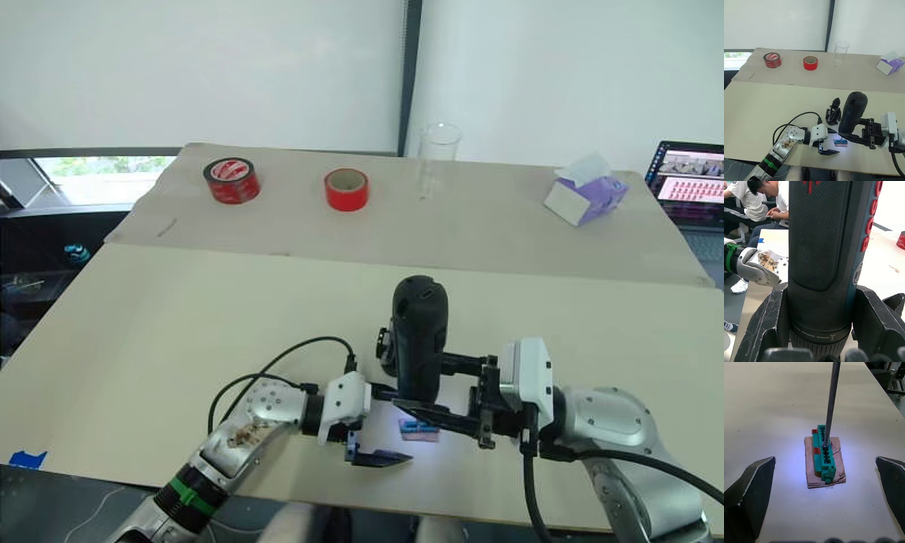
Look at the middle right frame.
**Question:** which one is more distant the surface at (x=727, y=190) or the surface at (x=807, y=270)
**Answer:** the surface at (x=727, y=190)

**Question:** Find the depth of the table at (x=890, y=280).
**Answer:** 37.4 centimetres

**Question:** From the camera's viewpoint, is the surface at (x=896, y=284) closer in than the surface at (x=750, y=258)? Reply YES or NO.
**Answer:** NO

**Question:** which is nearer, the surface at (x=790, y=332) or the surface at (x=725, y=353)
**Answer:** the surface at (x=790, y=332)

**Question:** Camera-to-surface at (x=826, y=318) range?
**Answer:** 7.1 centimetres

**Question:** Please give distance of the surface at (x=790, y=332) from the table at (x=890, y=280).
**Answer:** 35.2 centimetres

